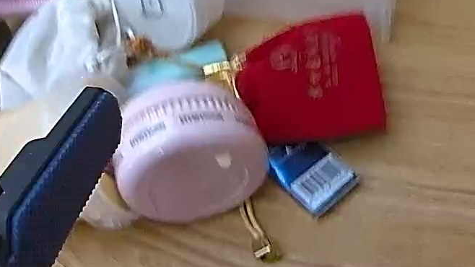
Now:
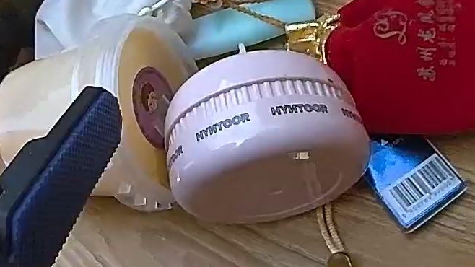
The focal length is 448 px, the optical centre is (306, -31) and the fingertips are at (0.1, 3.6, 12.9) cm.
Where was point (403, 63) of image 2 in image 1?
[296, 87]
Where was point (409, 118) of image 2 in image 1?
[304, 129]
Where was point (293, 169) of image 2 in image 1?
[219, 172]
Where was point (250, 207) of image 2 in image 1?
[186, 206]
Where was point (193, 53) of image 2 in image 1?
[131, 92]
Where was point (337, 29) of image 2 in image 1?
[244, 69]
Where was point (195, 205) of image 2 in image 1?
[141, 203]
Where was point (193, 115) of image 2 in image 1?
[136, 125]
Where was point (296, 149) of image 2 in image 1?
[219, 154]
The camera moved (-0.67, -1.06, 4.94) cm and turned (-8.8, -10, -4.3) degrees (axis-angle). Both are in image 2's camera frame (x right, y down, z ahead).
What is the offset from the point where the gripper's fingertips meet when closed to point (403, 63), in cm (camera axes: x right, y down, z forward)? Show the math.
Match in image 1: (296, 87)
Lens distortion: small
With the camera's turn undone = (296, 87) rotated by (8.8, 10, 4.3) degrees = (368, 18)
Disparity in y = 18 − 63 = -45 px
Pixels from centre = 18 − (-31) = 49 px
Depth = (focal length × move down − pixels from centre × move ahead) ÷ disparity = (448 × (-1.06) − 49 × 4.94) ÷ (-45) = (-474.88 − 242.06) ÷ (-45) = -716.94 ÷ (-45) = 15.9 cm
Right of the camera ≈ 3.5 cm
Down from the camera ≈ 3.5 cm
From the fingertips = (right, down, depth) − fingertips = (3.5, 3.5, 15.9) − (0.1, 3.6, 12.9) = (3.4, -0.1, 3.0) cm
Between the fingers? no
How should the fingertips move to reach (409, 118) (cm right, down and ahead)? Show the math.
Match in image 1: (304, 129)
Lens distortion: noticeable, but triangulation still works here
With the camera's turn undone = (304, 129) rotated by (8.8, 10, 4.3) degrees = (372, 59)
Disparity in y = 59 − 118 = -59 px
Pixels from centre = 59 − (-31) = 90 px
Depth = (focal length × move down − pixels from centre × move ahead) ÷ disparity = (448 × (-1.06) − 90 × 4.94) ÷ (-59) = (-474.88 − 444.6) ÷ (-59) = -919.48 ÷ (-59) = 15.6 cm
Right of the camera ≈ 3.8 cm
Down from the camera ≈ 5.5 cm
From the fingertips = (right, down, depth) − fingertips = (3.8, 5.5, 15.6) − (0.1, 3.6, 12.9) = (3.7, 1.9, 2.7) cm
Between the fingers? no
